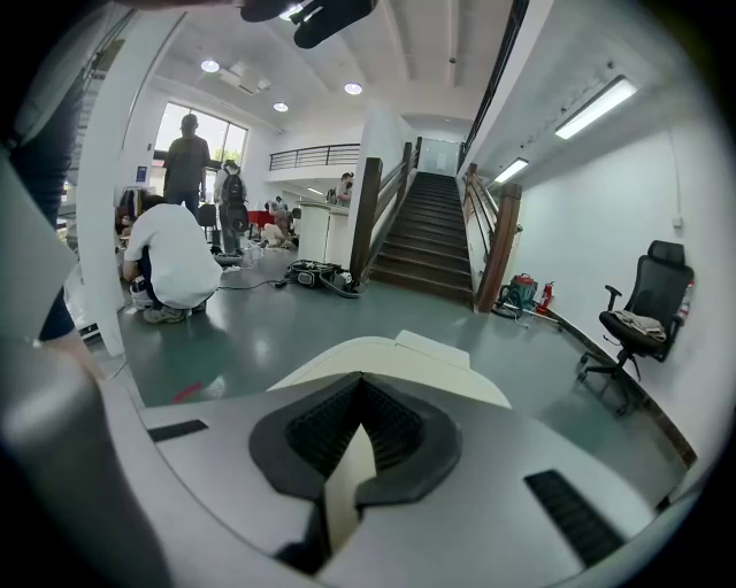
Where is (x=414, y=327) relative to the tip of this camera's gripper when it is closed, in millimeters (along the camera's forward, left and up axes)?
(988, -318, -200)

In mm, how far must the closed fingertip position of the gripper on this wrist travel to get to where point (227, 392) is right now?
619

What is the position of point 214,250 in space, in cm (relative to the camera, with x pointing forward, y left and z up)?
(162.6, 178.4, 44.9)

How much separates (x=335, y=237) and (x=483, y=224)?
2082 millimetres

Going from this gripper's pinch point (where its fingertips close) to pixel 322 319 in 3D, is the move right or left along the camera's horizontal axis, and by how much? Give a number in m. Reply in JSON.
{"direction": "left", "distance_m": 0.258}

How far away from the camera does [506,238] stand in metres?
1.314

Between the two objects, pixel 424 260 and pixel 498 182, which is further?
pixel 498 182

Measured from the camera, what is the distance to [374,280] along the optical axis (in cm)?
200.0

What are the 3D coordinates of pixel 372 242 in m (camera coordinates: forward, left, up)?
(2.233, -0.068, 0.609)

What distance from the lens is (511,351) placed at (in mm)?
924

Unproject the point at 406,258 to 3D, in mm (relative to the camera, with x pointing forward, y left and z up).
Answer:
(2061, -482, 368)

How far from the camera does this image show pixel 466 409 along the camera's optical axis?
3.13 inches

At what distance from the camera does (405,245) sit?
2.297 meters

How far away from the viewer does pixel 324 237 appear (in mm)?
1823

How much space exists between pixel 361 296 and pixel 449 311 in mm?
789

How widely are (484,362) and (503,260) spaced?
1082mm

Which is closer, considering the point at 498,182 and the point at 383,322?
the point at 383,322

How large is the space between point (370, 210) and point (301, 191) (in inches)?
312.62

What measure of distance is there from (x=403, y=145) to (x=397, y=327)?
372.9 cm

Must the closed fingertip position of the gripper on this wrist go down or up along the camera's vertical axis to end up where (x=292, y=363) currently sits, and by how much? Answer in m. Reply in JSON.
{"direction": "down", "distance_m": 0.247}

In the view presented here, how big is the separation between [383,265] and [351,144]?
5.890 m

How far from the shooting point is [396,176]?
2.612 metres

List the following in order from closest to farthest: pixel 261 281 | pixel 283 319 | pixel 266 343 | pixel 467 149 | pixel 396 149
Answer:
1. pixel 266 343
2. pixel 283 319
3. pixel 261 281
4. pixel 396 149
5. pixel 467 149

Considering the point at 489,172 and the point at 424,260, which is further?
the point at 489,172

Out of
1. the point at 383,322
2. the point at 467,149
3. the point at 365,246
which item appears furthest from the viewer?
the point at 467,149

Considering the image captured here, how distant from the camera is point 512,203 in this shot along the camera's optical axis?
1219 mm

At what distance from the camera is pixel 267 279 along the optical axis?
1492mm
